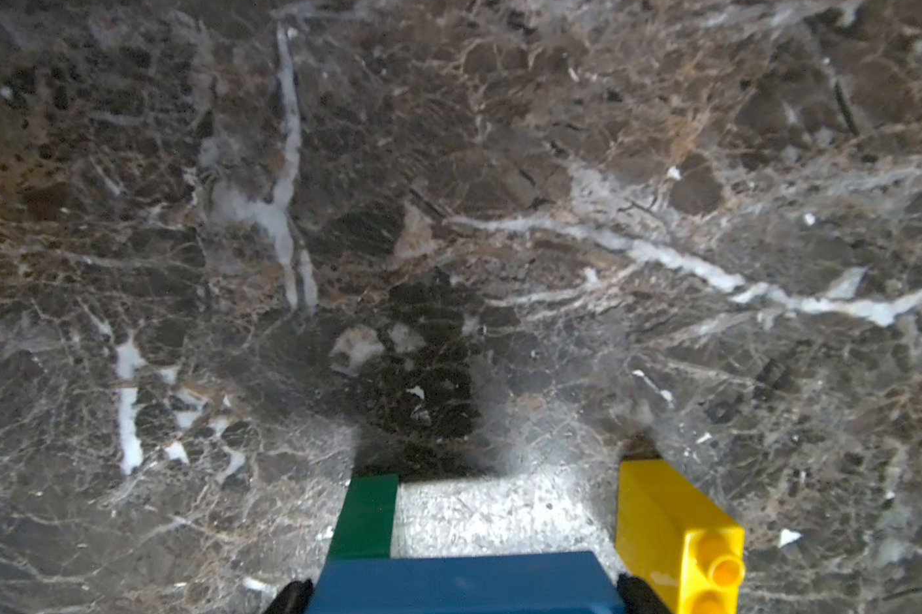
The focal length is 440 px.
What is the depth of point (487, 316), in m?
0.135
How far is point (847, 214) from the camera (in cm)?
13.7
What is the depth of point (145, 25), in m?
0.115
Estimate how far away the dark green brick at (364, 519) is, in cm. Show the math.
Actual size ≈ 1.6 cm
Edge pixels: (338, 516), (394, 523)
Size in the image = √((394 − 338)² + (523 − 516)²) = 56 px
Distance = focal length × actual size / size in the image = 440 × 1.6 / 56 = 12.6 cm
